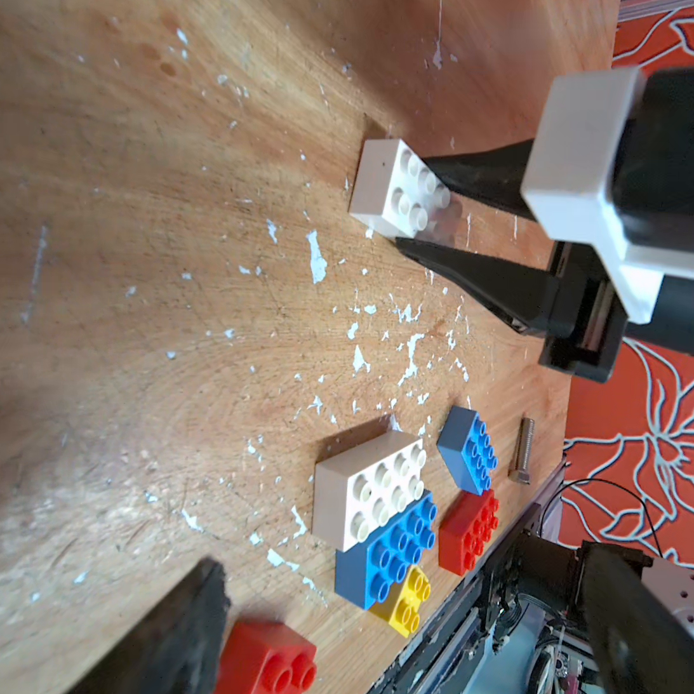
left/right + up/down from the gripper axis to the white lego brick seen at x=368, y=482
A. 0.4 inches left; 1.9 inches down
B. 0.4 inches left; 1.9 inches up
A. 0.4 inches left; 1.9 inches down
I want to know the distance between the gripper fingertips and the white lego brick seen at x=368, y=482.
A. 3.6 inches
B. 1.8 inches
A. 3.6 inches
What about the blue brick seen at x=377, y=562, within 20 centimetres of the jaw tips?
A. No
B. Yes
B. Yes
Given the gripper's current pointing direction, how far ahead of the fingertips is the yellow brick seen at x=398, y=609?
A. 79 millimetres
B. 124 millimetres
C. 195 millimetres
A. 79 millimetres
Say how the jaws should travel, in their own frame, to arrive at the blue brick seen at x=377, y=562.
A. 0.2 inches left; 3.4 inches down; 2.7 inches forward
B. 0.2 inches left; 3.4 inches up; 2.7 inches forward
A. 0.2 inches left; 3.4 inches down; 2.7 inches forward
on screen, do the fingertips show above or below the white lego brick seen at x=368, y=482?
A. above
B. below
B. below
